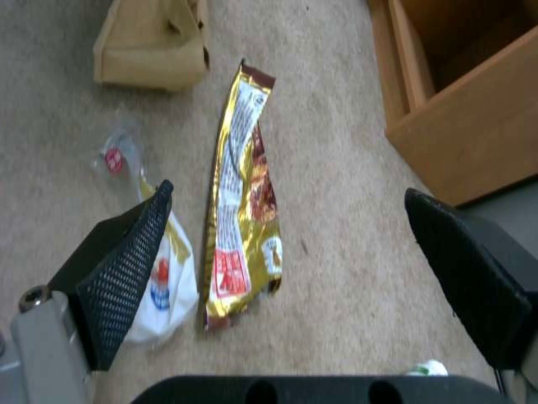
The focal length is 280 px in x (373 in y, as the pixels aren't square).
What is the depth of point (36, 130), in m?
0.180
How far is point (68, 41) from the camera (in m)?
0.208
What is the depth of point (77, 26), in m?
0.215
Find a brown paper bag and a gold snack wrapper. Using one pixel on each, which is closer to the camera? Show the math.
Brown paper bag: pixel (149, 44), depth ≈ 21.1 cm
Gold snack wrapper: pixel (244, 196), depth ≈ 27.3 cm
Compare the depths: 21.1 < 27.3
Answer: brown paper bag
